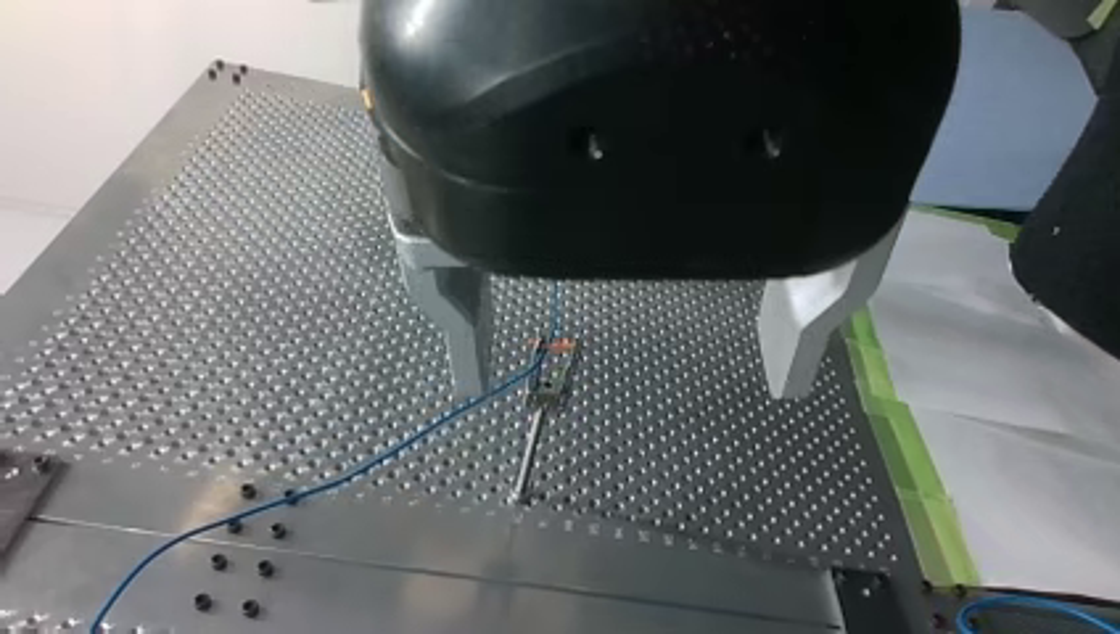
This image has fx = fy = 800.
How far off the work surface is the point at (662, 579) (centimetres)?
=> 0.0 centimetres
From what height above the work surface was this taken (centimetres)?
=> 50.4 centimetres
